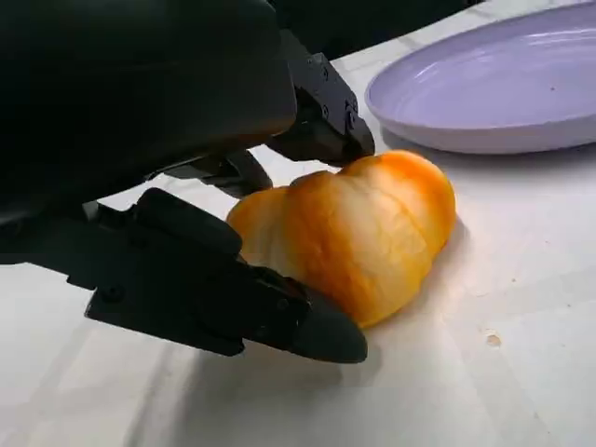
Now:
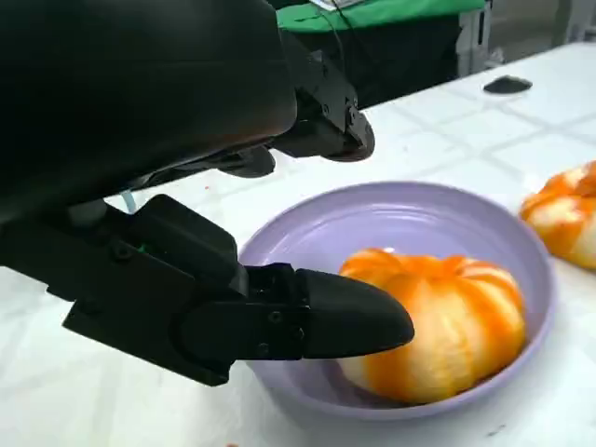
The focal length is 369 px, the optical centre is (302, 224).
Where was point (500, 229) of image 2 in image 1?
out of view
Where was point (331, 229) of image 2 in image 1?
[478, 63]
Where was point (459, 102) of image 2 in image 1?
out of view
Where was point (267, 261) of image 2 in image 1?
[410, 88]
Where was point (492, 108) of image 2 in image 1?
out of view
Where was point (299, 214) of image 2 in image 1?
[443, 50]
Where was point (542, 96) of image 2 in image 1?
out of view
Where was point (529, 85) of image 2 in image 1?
out of view
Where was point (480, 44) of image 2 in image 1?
out of view
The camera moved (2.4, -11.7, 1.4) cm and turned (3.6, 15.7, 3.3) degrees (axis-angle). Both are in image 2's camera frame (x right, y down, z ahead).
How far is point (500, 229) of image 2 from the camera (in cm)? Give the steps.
Same point in image 1: out of view, so can't triangulate
Depth ≈ 24.8 cm
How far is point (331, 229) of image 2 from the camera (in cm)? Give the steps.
Same point in image 1: (478, 63)
Lens distortion: small
With the camera's turn undone = (478, 63) rotated by (-3.6, -15.7, -3.3) degrees = (355, 96)
Disparity in y = 96 - 229 = -133 px
Pixels from centre = 96 - 224 = -128 px
Depth = (focal length * move down - pixels from centre * move ahead) / disparity = (369 * (-11.7) - (-128) * 1.4) / (-133) = (-4317.3 - (-179.2)) / (-133) = -4138.1 / (-133) = 31.1 cm
